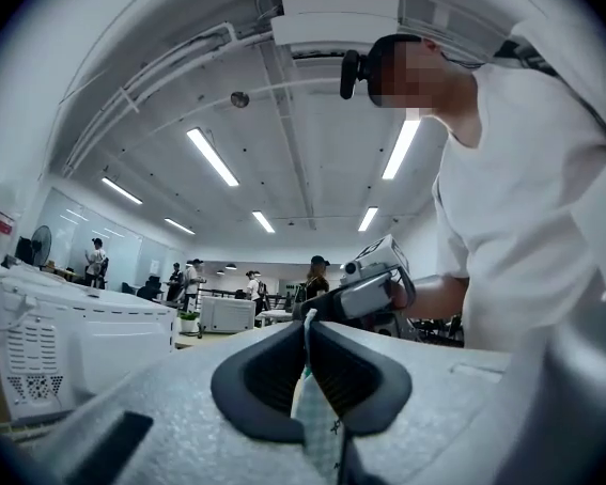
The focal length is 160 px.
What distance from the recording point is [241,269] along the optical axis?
5.473 m

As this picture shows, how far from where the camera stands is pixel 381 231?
5285mm

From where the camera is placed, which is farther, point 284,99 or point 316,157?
point 316,157

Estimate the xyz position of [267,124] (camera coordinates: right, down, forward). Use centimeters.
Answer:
(-59.4, -197.3, 231.3)

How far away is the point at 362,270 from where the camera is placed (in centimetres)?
23.6

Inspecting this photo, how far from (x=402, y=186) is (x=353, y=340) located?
406.8cm

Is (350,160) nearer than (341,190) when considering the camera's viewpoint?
Yes

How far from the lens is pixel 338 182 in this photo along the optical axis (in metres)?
3.451

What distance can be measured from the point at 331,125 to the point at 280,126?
0.805 meters

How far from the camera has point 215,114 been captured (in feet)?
6.792

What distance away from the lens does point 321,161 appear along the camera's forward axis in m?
2.941

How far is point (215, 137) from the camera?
2499mm

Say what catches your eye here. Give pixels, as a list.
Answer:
- pouch (313, 422)

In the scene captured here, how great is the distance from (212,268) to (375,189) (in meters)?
5.863

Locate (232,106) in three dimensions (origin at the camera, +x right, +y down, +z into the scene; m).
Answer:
(-1.112, -2.134, 1.964)

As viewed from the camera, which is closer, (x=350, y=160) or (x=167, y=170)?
(x=350, y=160)

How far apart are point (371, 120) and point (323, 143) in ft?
2.918

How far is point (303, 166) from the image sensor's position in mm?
2912
